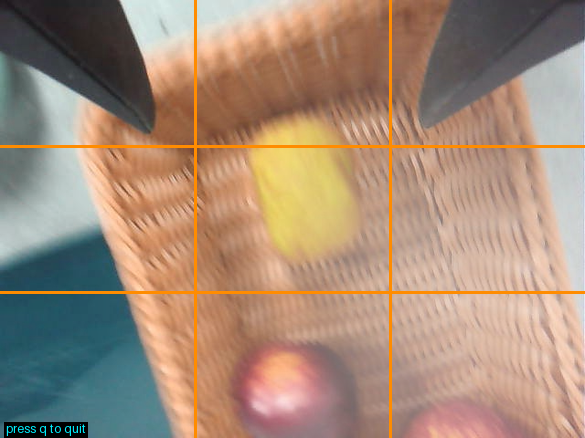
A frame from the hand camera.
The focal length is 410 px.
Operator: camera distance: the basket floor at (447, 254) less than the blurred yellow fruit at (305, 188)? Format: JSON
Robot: {"answer": false}
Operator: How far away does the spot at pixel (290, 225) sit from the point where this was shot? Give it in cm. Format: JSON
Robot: {"answer_cm": 19.5}
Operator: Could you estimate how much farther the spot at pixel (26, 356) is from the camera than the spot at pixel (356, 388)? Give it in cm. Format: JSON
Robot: {"answer_cm": 4.3}
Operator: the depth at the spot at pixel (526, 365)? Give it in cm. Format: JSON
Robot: {"answer_cm": 20.5}
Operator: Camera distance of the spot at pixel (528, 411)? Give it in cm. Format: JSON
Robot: {"answer_cm": 21.3}
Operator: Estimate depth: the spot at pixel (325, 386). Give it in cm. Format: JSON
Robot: {"answer_cm": 20.9}
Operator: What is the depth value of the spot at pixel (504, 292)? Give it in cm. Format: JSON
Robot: {"answer_cm": 20.6}
